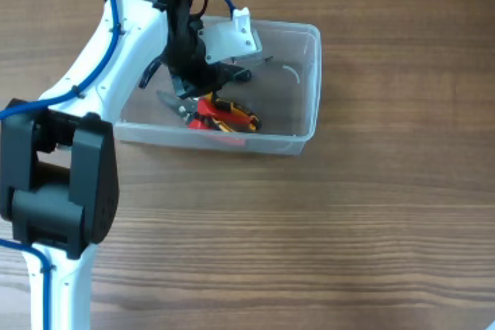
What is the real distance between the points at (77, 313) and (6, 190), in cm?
16.2
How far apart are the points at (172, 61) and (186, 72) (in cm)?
3.6
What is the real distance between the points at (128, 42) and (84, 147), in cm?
13.6
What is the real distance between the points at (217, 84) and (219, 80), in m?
0.007
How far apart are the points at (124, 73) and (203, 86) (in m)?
0.24
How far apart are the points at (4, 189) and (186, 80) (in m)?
0.34
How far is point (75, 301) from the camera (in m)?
0.62
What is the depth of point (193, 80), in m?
0.82
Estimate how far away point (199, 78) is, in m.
0.82
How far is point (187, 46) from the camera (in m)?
0.77
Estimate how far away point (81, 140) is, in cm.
50.9
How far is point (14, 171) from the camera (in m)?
0.53
